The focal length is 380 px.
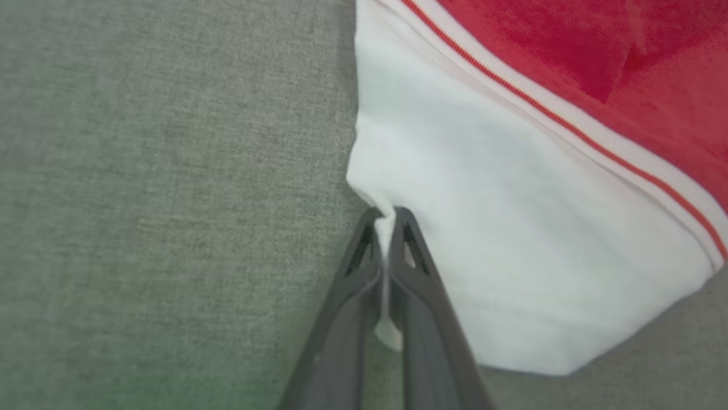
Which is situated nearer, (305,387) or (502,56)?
(305,387)

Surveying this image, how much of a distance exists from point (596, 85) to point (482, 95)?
59 mm

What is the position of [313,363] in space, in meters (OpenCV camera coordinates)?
(-0.008, 0.026, 0.063)

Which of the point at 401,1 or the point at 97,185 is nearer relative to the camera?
the point at 97,185

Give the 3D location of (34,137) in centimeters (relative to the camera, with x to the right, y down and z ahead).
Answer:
(-7.8, -1.6, 8.8)

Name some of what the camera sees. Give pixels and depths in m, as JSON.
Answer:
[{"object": "white panel", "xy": [504, 224], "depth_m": 0.105}]

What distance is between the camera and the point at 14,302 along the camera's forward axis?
0.257ft

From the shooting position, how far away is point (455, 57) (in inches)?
4.69

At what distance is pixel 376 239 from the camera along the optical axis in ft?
0.302

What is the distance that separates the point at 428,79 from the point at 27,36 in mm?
108

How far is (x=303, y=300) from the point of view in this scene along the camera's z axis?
0.093 meters

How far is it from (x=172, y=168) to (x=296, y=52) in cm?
5.1

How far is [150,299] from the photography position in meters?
0.085

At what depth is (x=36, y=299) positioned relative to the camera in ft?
0.261

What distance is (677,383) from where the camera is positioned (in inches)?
4.44

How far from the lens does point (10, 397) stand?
7.5 cm

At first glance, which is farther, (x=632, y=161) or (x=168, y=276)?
(x=632, y=161)

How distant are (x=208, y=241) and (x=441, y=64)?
8.2cm
